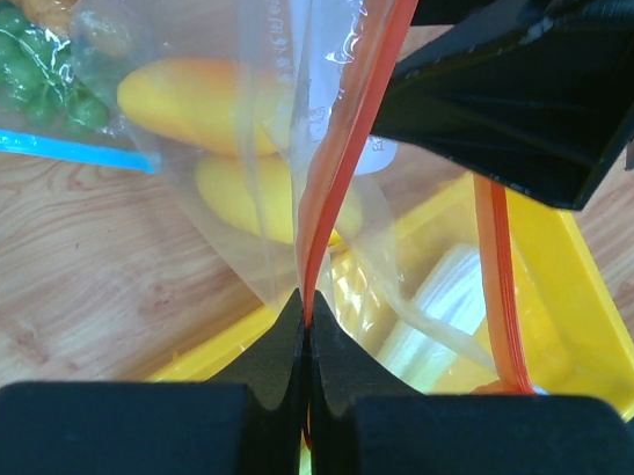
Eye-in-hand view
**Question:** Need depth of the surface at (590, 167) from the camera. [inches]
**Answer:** About 4.5 inches.

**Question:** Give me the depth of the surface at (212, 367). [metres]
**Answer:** About 0.280 metres.

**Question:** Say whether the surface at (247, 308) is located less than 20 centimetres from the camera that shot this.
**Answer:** Nope.

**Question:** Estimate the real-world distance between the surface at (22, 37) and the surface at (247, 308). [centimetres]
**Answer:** About 22.6 centimetres.

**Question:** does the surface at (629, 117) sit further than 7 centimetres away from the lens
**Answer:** Yep.

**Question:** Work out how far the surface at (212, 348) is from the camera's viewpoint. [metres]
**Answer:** About 0.277 metres.

